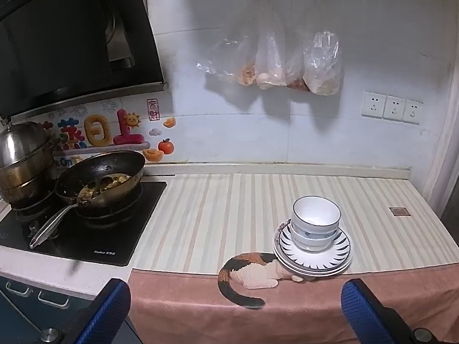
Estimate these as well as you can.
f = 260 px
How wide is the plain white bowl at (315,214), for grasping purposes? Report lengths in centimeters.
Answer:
Approx. 11.0 cm.
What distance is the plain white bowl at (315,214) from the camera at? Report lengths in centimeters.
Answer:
Approx. 58.5 cm.
